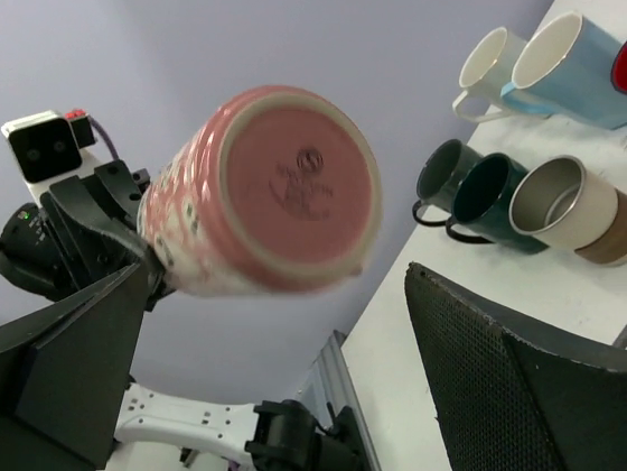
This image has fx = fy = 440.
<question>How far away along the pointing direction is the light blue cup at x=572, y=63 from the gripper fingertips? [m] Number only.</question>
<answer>0.278</answer>
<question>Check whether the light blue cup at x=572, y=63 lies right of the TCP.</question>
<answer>Yes</answer>
